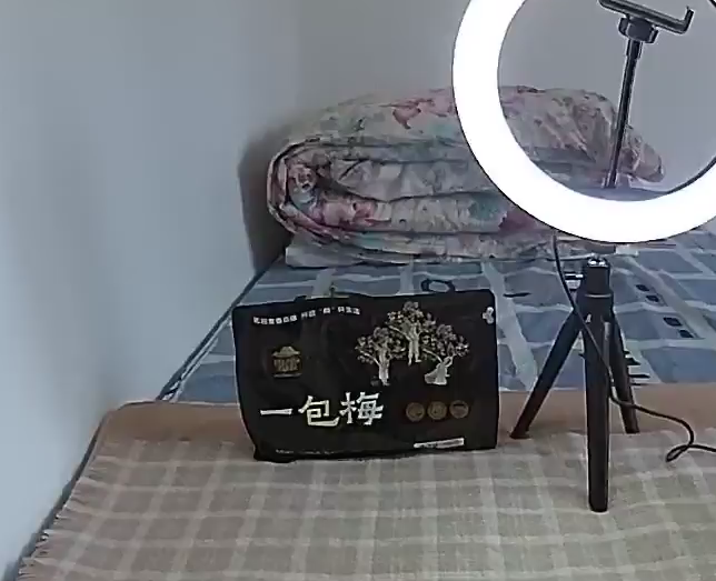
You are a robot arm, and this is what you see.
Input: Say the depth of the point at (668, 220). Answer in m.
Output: 0.504 metres
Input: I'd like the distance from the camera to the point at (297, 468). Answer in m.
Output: 0.613 metres
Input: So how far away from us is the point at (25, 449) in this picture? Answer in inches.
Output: 21.6 inches
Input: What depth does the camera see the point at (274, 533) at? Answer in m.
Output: 0.517 metres
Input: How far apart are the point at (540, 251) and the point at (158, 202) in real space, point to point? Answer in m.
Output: 0.743 metres
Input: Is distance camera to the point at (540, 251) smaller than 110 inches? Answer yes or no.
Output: yes
